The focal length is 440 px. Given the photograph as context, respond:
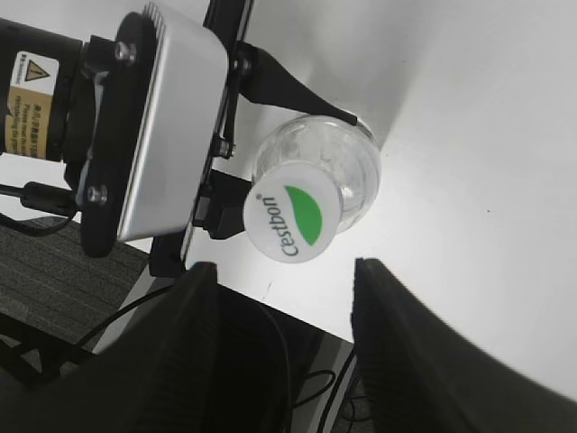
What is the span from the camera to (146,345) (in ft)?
0.259

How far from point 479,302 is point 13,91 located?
30.4cm

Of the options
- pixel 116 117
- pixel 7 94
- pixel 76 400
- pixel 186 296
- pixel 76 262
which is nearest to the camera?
pixel 76 400

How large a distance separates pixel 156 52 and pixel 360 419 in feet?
3.789

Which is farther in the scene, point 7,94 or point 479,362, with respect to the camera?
point 7,94

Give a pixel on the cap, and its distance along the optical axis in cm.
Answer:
[290,221], 14.2 cm

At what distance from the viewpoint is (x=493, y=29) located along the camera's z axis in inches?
10.76

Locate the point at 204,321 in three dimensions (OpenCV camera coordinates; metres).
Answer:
(-0.020, 0.028, 0.103)

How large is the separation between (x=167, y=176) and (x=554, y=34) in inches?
9.95

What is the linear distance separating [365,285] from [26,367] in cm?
46.4

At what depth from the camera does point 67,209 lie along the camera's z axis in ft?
0.770

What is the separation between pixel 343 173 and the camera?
0.607 ft

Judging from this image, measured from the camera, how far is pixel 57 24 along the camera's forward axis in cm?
32.8

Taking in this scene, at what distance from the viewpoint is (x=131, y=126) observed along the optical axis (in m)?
0.131

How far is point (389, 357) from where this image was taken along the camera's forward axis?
0.086m

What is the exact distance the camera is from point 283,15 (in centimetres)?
29.5

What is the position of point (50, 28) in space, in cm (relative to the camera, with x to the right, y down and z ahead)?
(-17.7, -12.7, 33.0)

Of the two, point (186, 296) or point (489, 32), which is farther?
point (489, 32)
